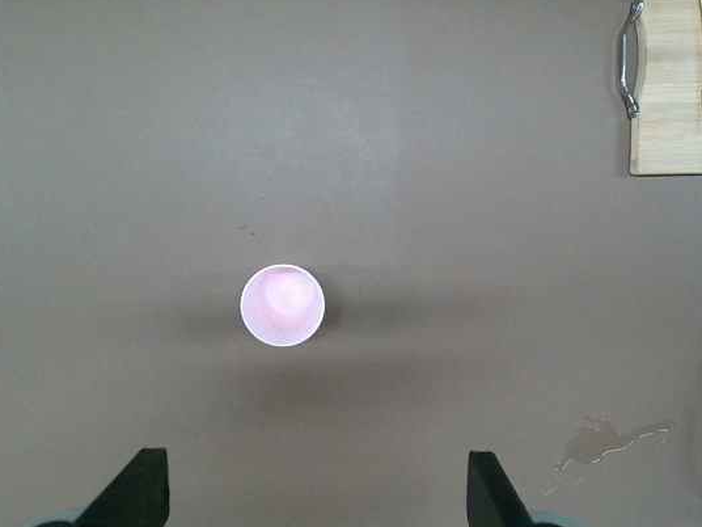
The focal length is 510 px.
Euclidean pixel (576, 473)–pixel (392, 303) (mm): 299
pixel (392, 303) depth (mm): 551
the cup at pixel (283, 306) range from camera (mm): 539
